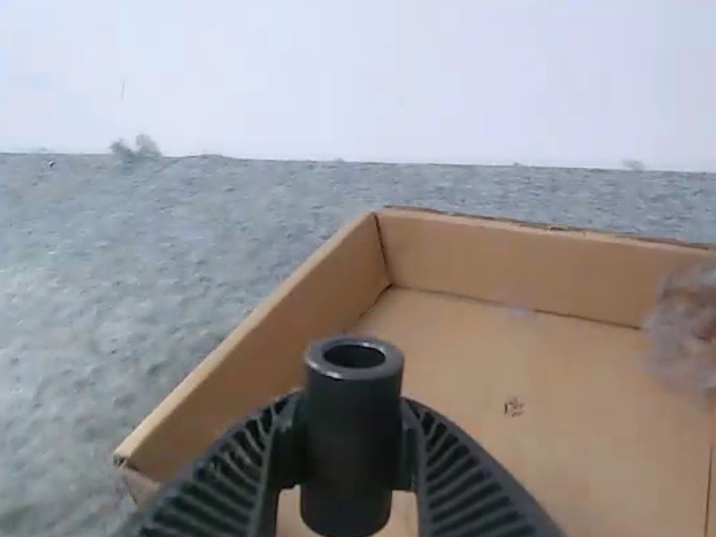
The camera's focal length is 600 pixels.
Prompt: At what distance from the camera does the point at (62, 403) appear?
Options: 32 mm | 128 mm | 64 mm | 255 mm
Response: 255 mm

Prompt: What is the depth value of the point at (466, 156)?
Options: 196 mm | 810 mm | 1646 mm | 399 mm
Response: 399 mm

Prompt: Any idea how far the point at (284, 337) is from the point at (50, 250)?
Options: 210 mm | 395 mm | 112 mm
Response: 210 mm

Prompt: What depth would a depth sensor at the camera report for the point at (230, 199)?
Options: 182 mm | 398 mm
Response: 398 mm

